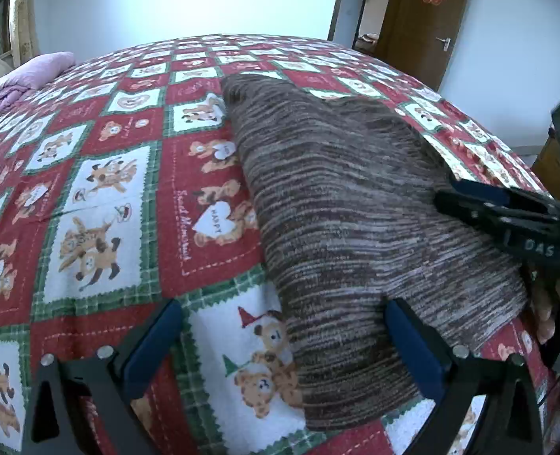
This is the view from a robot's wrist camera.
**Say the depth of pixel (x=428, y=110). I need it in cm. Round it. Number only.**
40

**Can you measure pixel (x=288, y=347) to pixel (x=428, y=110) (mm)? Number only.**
525

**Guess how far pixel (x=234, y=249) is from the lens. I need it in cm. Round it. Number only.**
14

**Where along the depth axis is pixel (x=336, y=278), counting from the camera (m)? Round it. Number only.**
0.10

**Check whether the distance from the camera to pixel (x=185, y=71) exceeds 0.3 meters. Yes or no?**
yes

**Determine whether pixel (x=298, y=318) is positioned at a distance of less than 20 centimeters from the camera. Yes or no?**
yes

